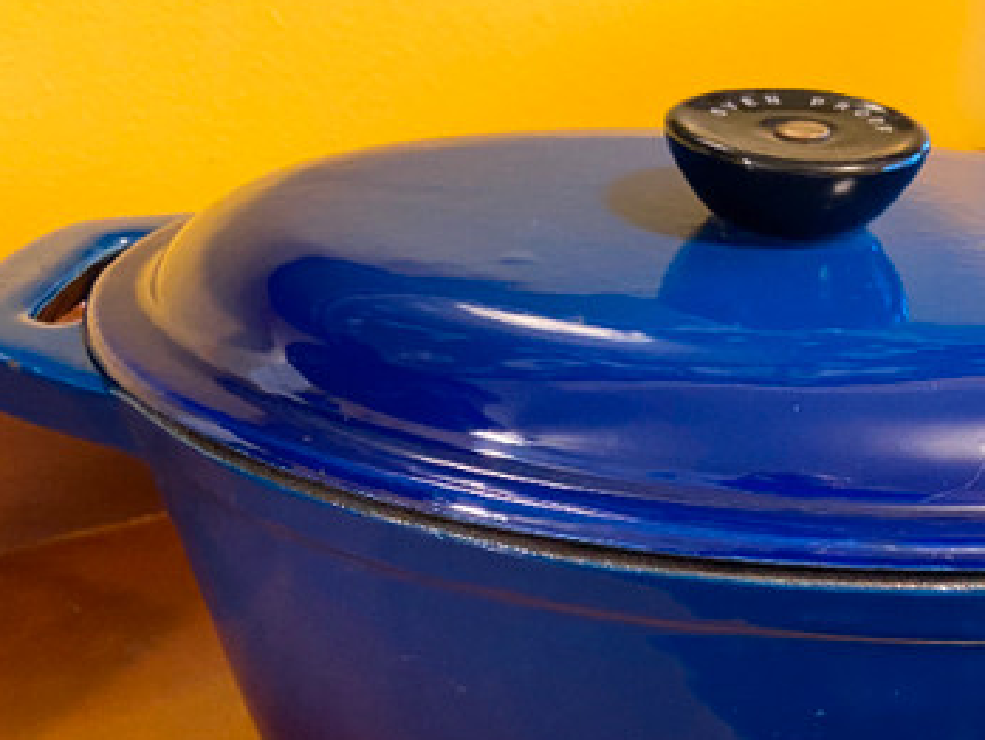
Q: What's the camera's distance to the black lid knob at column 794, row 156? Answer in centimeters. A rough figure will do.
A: 42
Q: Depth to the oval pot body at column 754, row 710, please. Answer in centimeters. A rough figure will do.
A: 39
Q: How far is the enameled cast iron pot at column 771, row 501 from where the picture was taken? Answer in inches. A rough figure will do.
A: 15
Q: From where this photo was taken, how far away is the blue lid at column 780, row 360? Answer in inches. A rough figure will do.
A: 15
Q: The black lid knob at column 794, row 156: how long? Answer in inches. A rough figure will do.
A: 2
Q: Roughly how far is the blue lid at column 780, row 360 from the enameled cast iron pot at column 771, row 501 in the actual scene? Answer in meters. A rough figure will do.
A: 0.03
